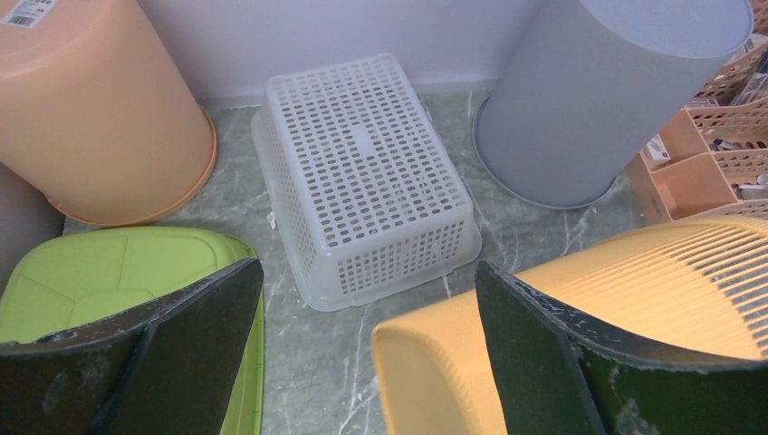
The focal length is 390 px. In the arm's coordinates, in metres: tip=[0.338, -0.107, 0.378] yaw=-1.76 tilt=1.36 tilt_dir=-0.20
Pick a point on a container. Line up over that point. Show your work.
Container: pixel (108, 138)
Going straight down, the gripper lands at: (356, 371)
Gap right in the picture ≈ -0.278 m
Gap up in the picture ≈ 0.212 m
Picture right, in the arm's axes = (cos(yaw), sin(yaw)) = (cos(-1.76), sin(-1.76)) = (-0.188, -0.982)
Picture up, in the arm's axes = (-sin(yaw), cos(yaw)) = (0.982, -0.188)
Move = gap right · picture right + gap up · picture up = -0.278 · (-0.188, -0.982) + 0.212 · (0.982, -0.188) = (0.260, 0.233) m
New position = tip + move = (0.338, -0.107) + (0.260, 0.233) = (0.598, 0.126) m
Length of the move = √(0.260² + 0.233²) = 0.349 m
Lined up already (within 0.02 m)? 0.349 ≥ 0.02, so no
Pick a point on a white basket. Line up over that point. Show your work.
White basket: pixel (371, 203)
Going straight down, the gripper lands at: (356, 371)
Gap right in the picture ≈ 0.009 m
Gap up in the picture ≈ 0.176 m
Picture right, in the arm's axes = (cos(yaw), sin(yaw)) = (cos(-1.76), sin(-1.76)) = (-0.188, -0.982)
Picture up, in the arm's axes = (-sin(yaw), cos(yaw)) = (0.982, -0.188)
Move = gap right · picture right + gap up · picture up = 0.009 · (-0.188, -0.982) + 0.176 · (0.982, -0.188) = (0.171, -0.042) m
New position = tip + move = (0.338, -0.107) + (0.171, -0.042) = (0.509, -0.149) m
Length of the move = √(0.171² + (-0.042)²) = 0.176 m
Lined up already (within 0.02 m)? 0.176 ≥ 0.02, so no
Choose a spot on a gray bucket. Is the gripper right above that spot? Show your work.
Gray bucket: pixel (614, 59)
Going straight down, the gripper lands at: (356, 371)
Gap right in the picture ≈ 0.241 m
Gap up in the picture ≈ 0.268 m
Picture right, in the arm's axes = (cos(yaw), sin(yaw)) = (cos(-1.76), sin(-1.76)) = (-0.188, -0.982)
Picture up, in the arm's axes = (-sin(yaw), cos(yaw)) = (0.982, -0.188)
Move = gap right · picture right + gap up · picture up = 0.241 · (-0.188, -0.982) + 0.268 · (0.982, -0.188) = (0.218, -0.287) m
New position = tip + move = (0.338, -0.107) + (0.218, -0.287) = (0.556, -0.394) m
Length of the move = √(0.218² + (-0.287)²) = 0.360 m
Lined up (within 0.02 m)? 0.360 ≥ 0.02, so no
